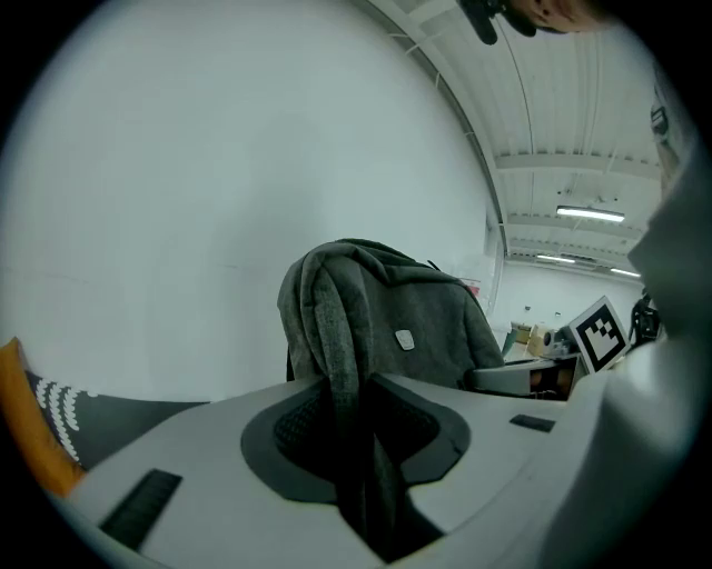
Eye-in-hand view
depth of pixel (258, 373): 41 cm
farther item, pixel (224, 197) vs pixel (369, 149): Pixel (369, 149)
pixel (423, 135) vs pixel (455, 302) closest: Pixel (455, 302)
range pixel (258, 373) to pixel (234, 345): 12 cm
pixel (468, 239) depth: 140 cm
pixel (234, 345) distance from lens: 36 cm
